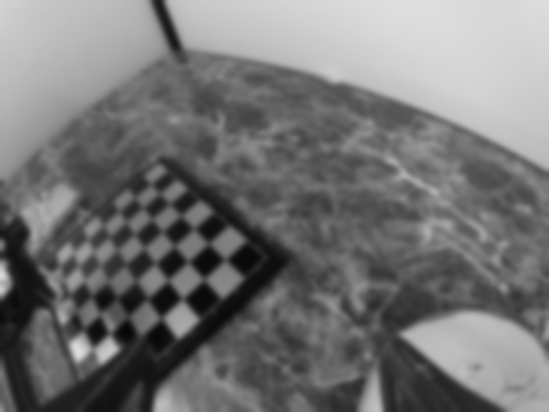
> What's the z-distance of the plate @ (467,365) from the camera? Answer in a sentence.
It's about 20 cm away.
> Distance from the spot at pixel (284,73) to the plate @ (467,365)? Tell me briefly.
roughly 59 cm
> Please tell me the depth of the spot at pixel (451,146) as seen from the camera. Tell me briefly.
Roughly 36 cm from the viewpoint.
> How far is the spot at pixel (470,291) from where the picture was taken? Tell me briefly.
Roughly 25 cm from the viewpoint.
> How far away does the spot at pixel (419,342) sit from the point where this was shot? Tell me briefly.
Looks like 21 cm.
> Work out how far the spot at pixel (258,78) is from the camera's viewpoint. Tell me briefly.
59 cm from the camera.
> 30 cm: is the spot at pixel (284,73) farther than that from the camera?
Yes.
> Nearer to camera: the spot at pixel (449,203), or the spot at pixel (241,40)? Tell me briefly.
The spot at pixel (449,203), I think.
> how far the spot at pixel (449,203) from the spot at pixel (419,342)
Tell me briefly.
About 18 cm.
